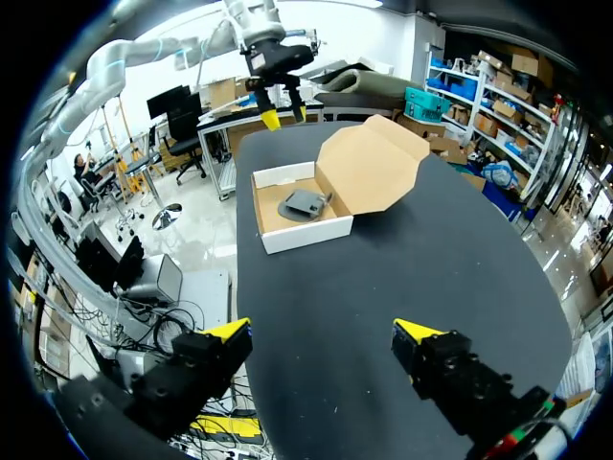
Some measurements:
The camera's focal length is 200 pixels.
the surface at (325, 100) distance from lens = 1636 mm
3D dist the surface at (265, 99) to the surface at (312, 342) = 371 mm
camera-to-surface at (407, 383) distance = 187 mm
